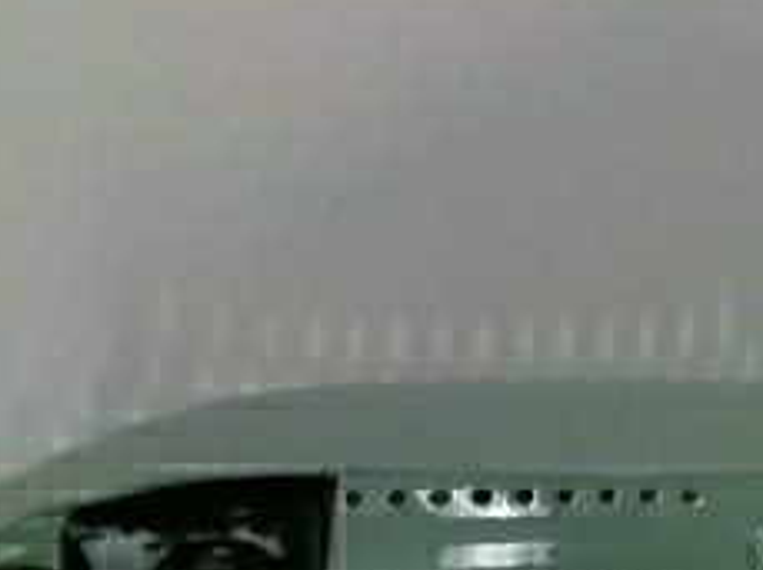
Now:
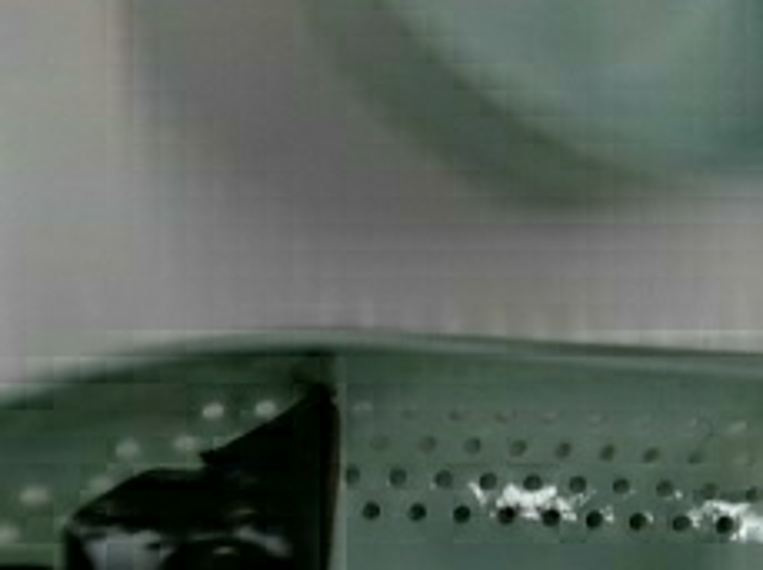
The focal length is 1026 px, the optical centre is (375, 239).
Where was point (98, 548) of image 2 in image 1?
on the gripper
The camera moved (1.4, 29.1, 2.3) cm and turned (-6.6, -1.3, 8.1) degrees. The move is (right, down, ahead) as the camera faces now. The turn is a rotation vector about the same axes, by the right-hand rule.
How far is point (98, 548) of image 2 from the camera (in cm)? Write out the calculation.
Same point in image 1: it moves with the camera, so can't triangulate
Depth by eye ~ 10.6 cm
